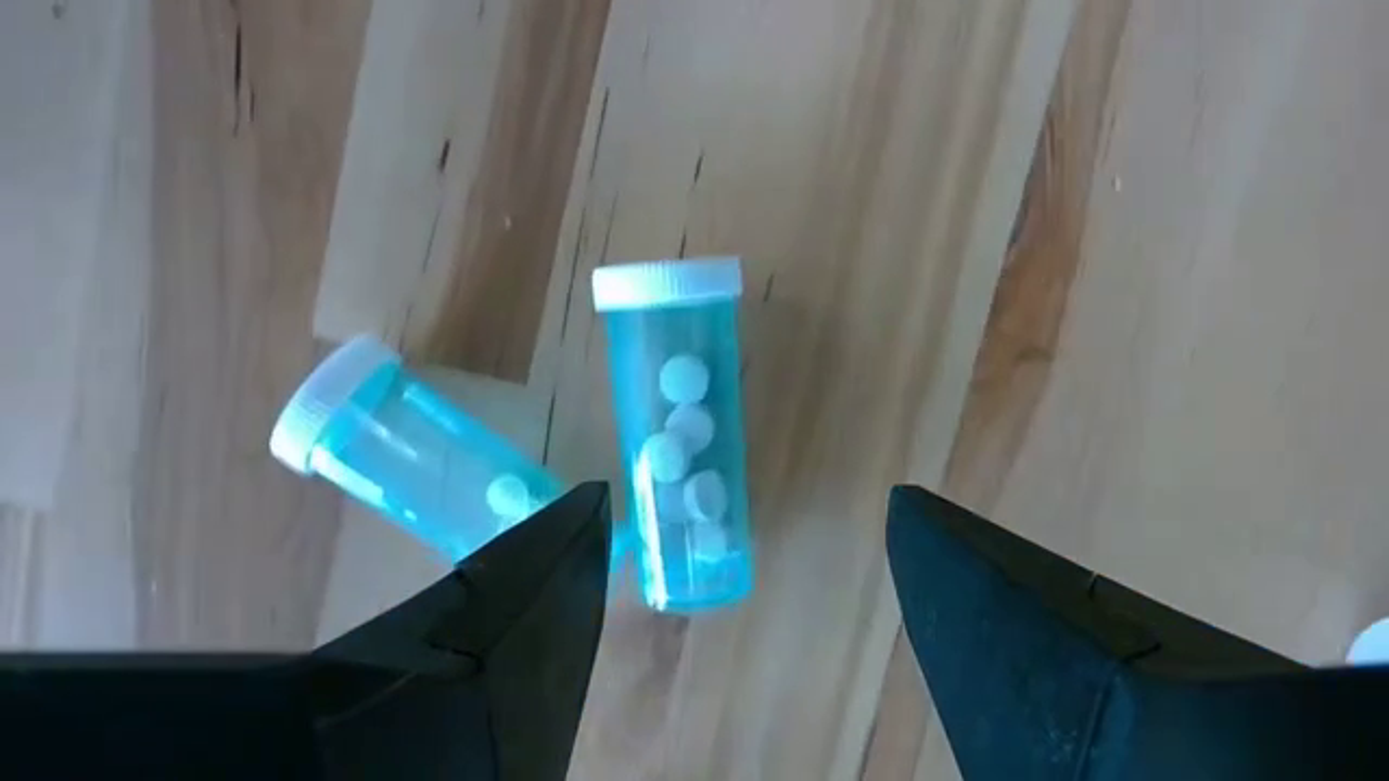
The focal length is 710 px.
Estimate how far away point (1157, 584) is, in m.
0.15
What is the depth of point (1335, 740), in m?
0.04
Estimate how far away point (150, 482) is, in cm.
14.4
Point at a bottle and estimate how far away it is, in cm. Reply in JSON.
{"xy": [667, 300], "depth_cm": 12.9}
